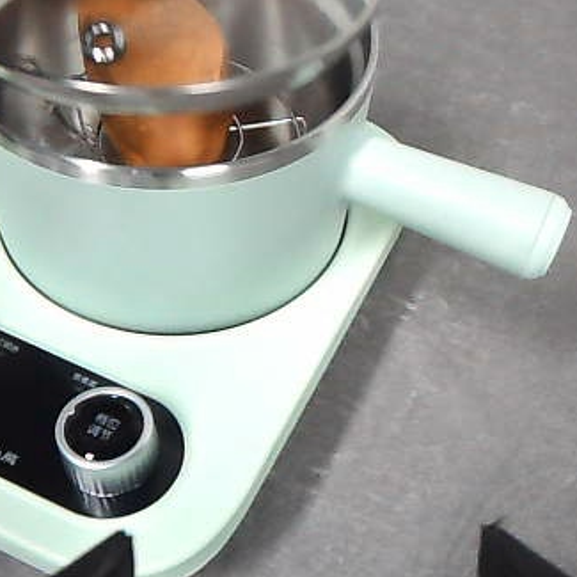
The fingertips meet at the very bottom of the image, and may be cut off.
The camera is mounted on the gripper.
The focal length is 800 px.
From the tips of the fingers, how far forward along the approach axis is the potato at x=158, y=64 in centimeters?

18.8 centimeters

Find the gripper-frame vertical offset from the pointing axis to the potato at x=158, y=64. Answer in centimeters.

6.8 centimeters up

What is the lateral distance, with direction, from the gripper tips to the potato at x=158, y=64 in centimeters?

5.0 centimeters left

